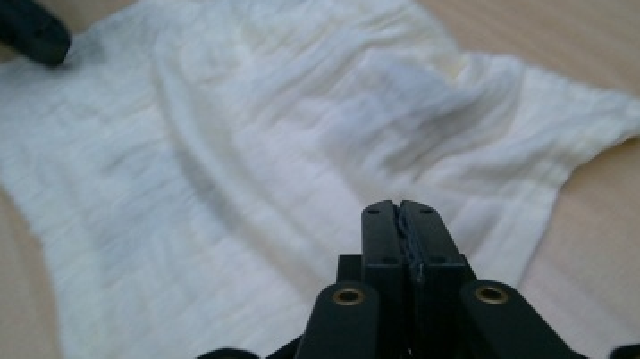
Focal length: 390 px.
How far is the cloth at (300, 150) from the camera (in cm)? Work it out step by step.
Physical span ≈ 24.8 cm
Opposite edges: (42, 243), (535, 66)
Apparent span = √((535 - 42)² + (243 - 66)²) = 524 px
Depth = focal length × physical span / apparent span = 390 × 24.8 / 524 = 18.5 cm
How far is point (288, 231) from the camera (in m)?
0.163
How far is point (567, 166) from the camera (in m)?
0.170
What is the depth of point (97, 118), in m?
0.203
